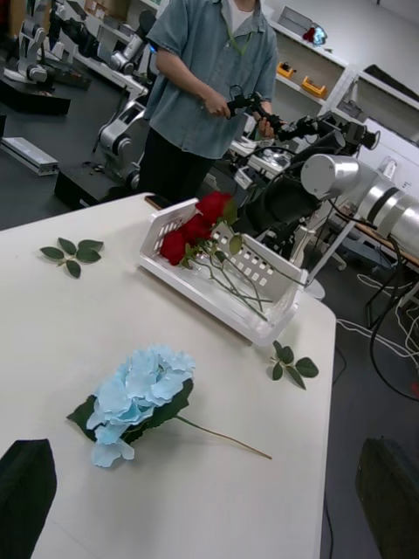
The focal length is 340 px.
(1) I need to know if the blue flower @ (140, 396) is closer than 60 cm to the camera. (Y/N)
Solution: Y
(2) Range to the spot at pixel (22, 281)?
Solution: Estimated at 58 cm.
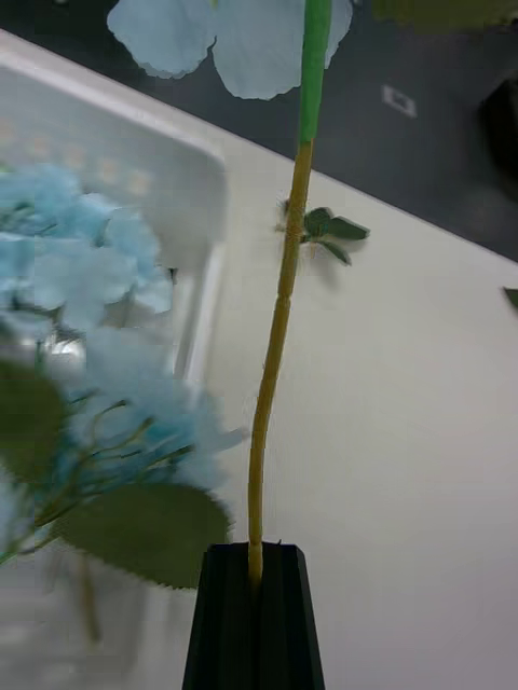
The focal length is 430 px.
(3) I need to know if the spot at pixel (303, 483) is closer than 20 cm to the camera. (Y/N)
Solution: N
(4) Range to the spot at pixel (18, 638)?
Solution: Estimated at 25 cm.
